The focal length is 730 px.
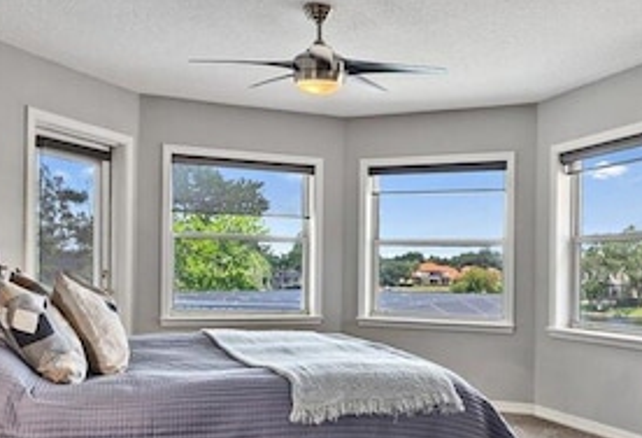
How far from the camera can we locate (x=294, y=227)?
6195 mm

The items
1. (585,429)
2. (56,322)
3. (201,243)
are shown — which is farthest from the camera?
(201,243)

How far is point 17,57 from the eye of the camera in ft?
15.3

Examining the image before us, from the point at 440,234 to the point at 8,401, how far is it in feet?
14.0

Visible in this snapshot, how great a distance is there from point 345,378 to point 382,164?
12.3 ft

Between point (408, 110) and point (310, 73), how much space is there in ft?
8.65

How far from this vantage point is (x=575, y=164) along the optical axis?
5313 millimetres

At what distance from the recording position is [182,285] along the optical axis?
5823mm

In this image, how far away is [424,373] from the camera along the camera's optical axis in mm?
2671

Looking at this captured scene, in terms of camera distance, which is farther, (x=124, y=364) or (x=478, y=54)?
(x=478, y=54)

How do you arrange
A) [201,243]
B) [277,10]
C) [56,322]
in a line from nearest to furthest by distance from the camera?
1. [56,322]
2. [277,10]
3. [201,243]

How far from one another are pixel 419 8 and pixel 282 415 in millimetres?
2276

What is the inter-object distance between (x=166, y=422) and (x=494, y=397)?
12.9ft

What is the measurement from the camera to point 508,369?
5666mm

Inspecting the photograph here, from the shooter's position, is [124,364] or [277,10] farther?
[277,10]

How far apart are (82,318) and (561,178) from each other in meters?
3.80

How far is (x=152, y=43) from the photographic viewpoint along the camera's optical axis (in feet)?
14.6

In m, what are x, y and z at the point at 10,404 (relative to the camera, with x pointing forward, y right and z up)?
(2.23, -0.92, -0.56)

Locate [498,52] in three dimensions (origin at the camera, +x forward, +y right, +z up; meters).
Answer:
(4.44, 1.09, 1.01)

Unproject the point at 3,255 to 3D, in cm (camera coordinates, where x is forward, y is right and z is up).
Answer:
(443, -184, -22)

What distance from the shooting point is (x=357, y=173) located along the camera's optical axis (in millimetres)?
6243

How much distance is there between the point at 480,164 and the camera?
19.3 feet
